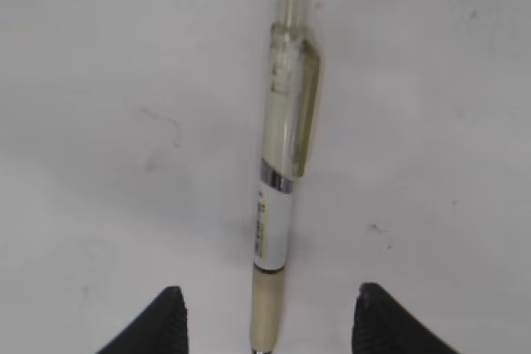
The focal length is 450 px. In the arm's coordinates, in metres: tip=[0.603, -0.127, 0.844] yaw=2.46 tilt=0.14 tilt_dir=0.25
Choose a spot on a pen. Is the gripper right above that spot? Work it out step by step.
Pen: pixel (294, 60)
Going straight down, the gripper lands at: (274, 219)
Offset right in the picture: about 0.005 m
Offset up in the picture: about 0.051 m
Picture right, in the arm's axes = (cos(yaw), sin(yaw)) = (cos(2.46), sin(2.46)) = (-0.777, 0.630)
Picture up, in the arm's axes = (-sin(yaw), cos(yaw)) = (-0.630, -0.777)
Move = offset right * picture right + offset up * picture up = 0.005 * (-0.777, 0.630) + 0.051 * (-0.630, -0.777) = (-0.036, -0.036) m
Target = tip + move = (0.603, -0.127) + (-0.036, -0.036) = (0.567, -0.163) m
Length of the move = sqrt((-0.036)^2 + (-0.036)^2) = 0.051 m
Lined up (within 0.02 m)? 0.051 >= 0.02, so no
